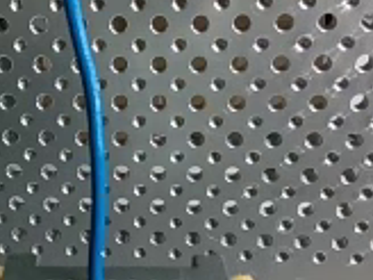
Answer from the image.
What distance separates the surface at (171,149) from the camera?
0.367 metres

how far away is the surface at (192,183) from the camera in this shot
0.375 metres

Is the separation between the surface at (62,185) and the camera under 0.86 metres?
yes

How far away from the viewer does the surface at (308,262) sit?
0.393 metres

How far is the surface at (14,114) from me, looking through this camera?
0.359 metres

